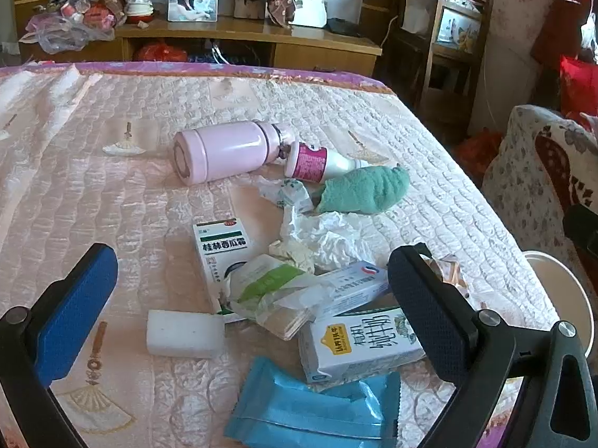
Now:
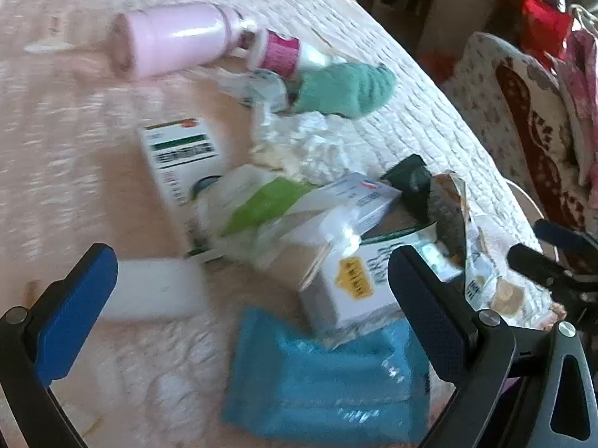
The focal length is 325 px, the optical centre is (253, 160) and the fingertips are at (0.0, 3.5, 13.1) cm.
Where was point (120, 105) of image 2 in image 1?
[180, 204]
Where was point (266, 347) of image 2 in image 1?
[265, 383]
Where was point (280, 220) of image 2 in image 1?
[275, 292]
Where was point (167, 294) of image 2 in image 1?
[195, 336]
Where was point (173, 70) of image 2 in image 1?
[223, 177]
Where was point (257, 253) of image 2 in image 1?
[257, 313]
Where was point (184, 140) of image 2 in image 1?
[225, 235]
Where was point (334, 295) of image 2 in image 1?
[318, 349]
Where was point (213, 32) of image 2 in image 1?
[255, 146]
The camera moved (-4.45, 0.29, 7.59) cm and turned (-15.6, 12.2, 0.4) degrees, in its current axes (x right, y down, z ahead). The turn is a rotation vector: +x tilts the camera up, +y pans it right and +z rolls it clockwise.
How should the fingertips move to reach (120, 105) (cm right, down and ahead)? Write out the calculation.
Same point in image 1: (180, 204)
Lens distortion: too large to triangulate
Depth by eye ≈ 27.7 cm
Right of the camera ≈ -12.2 cm
Down from the camera ≈ -5.0 cm
From the fingertips = (right, down, depth) - fingertips = (-12.2, -5.0, 27.7) - (0.0, 3.5, 13.1) = (-12.2, -8.5, 14.6) cm
Between the fingers? no
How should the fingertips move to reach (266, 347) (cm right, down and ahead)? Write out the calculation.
Same point in image 1: (265, 383)
Lens distortion: too large to triangulate
Depth by eye ≈ 15.8 cm
Right of the camera ≈ 0.8 cm
Down from the camera ≈ 10.4 cm
From the fingertips = (right, down, depth) - fingertips = (0.8, 10.4, 15.8) - (0.0, 3.5, 13.1) = (0.8, 6.9, 2.7) cm
Between the fingers? no
